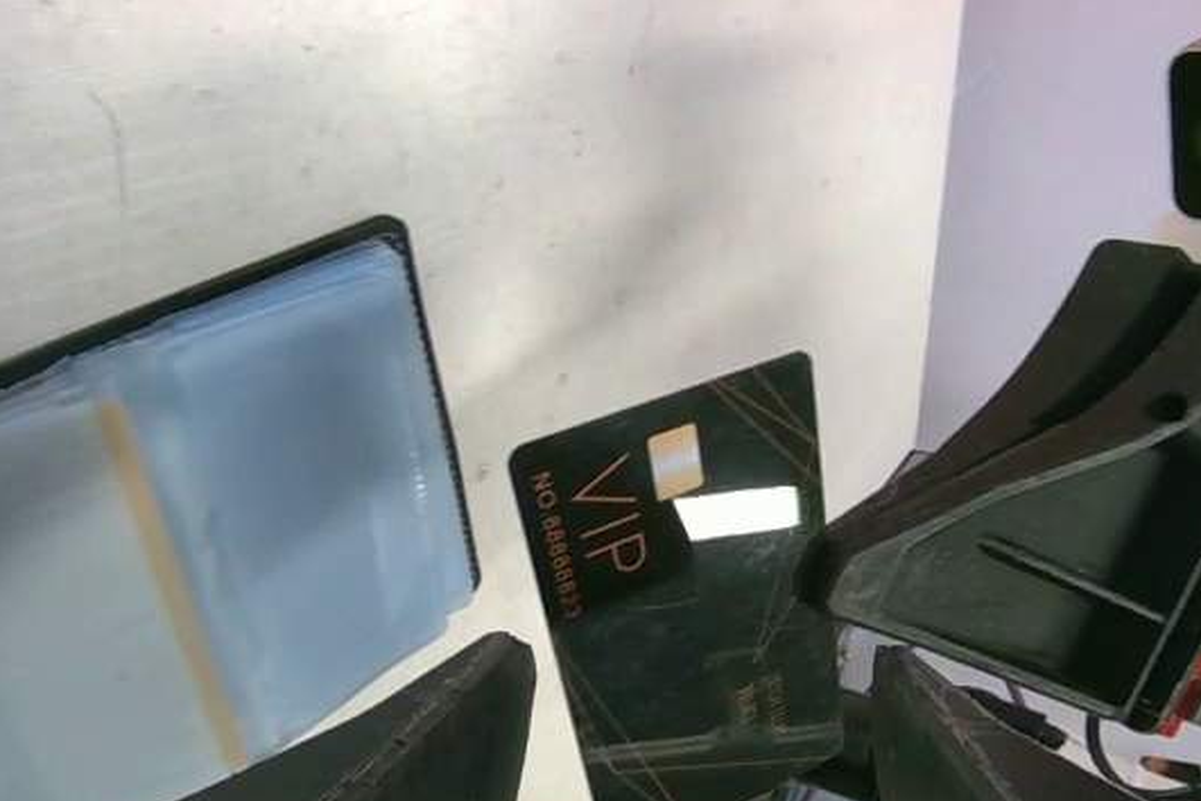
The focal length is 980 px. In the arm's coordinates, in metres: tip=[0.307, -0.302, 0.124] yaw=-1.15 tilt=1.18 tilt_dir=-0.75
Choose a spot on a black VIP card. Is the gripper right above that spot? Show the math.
Black VIP card: pixel (672, 492)
Going straight down, the gripper lands at: (588, 629)
Offset right in the picture ≈ 0.014 m
Offset up in the picture ≈ 0.020 m
Picture right, in the arm's axes = (cos(yaw), sin(yaw)) = (cos(-1.15), sin(-1.15)) = (0.408, -0.913)
Picture up, in the arm's axes = (-sin(yaw), cos(yaw)) = (0.913, 0.408)
Move = offset right × picture right + offset up × picture up = 0.014 × (0.408, -0.913) + 0.020 × (0.913, 0.408) = (0.024, -0.005) m
Target = tip + move = (0.307, -0.302) + (0.024, -0.005) = (0.331, -0.307) m
Distance to move = √(0.024² + (-0.005)²) = 0.025 m
Lined up (within 0.02 m)? 0.025 ≥ 0.02, so no
